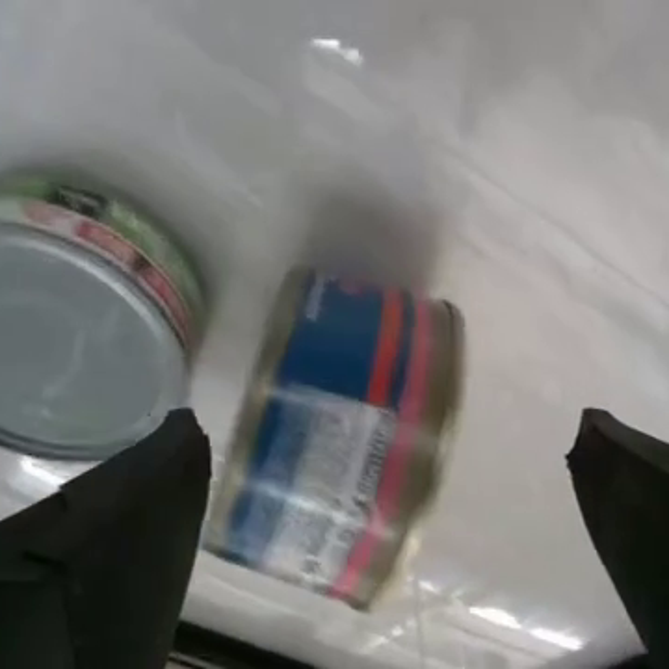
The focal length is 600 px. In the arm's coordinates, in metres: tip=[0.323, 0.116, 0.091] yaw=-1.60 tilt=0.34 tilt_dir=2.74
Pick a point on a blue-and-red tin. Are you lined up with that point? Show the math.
Blue-and-red tin: at (341, 437)
Spot straight below the gripper: (390, 445)
Error right in the picture ≈ -0.008 m
Error up in the picture ≈ 0.004 m
Picture right, in the arm's axes = (cos(yaw), sin(yaw)) = (cos(-1.60), sin(-1.60)) = (-0.029, -1.000)
Picture up, in the arm's axes = (-sin(yaw), cos(yaw)) = (1.000, -0.029)
Move = error right × picture right + error up × picture up = -0.008 × (-0.029, -1.000) + 0.004 × (1.000, -0.029) = (0.004, 0.008) m
New position = tip + move = (0.323, 0.116) + (0.004, 0.008) = (0.327, 0.124) m
Distance to move = √(0.004² + 0.008²) = 0.009 m
Lined up (within 0.02 m)? 0.009 < 0.02, so yes
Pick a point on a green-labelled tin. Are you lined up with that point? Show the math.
Green-labelled tin: at (32, 311)
Spot straight below the gripper: (390, 445)
Error right in the picture ≈ -0.088 m
Error up in the picture ≈ -0.001 m
Picture right, in the arm's axes = (cos(yaw), sin(yaw)) = (cos(-1.60), sin(-1.60)) = (-0.029, -1.000)
Picture up, in the arm's axes = (-sin(yaw), cos(yaw)) = (1.000, -0.029)
Move = error right × picture right + error up × picture up = -0.088 × (-0.029, -1.000) + (-0.001) × (1.000, -0.029) = (0.002, 0.088) m
New position = tip + move = (0.323, 0.116) + (0.002, 0.088) = (0.325, 0.204) m
Distance to move = √(0.002² + 0.088²) = 0.088 m
Lined up (within 0.02 m)? 0.088 ≥ 0.02, so no
